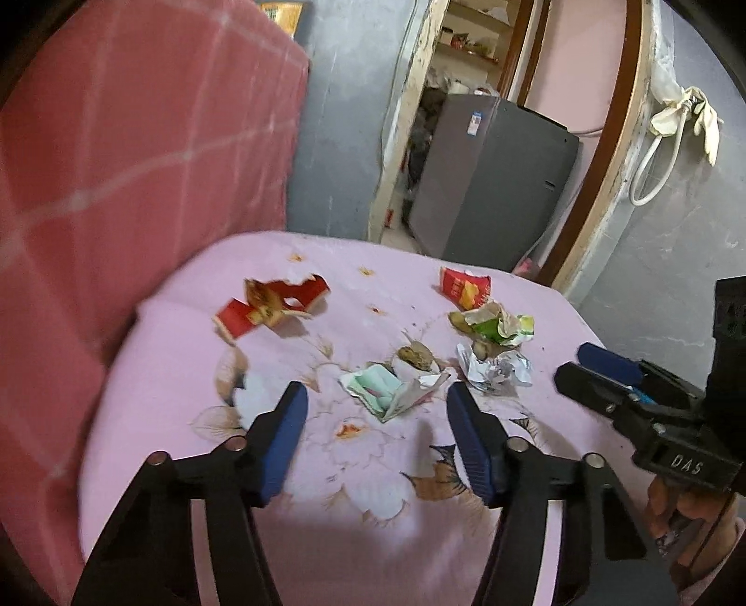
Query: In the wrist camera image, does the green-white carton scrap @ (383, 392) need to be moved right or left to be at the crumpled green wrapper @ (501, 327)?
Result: Right
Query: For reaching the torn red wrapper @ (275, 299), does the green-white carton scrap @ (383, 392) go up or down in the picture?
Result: Up
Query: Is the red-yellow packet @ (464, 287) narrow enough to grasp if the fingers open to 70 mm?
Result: Yes
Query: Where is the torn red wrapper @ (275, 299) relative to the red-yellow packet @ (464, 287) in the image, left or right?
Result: Left
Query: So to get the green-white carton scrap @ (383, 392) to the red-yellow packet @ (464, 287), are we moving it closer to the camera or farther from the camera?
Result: Farther
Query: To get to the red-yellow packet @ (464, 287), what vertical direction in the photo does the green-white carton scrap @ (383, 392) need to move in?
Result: Up
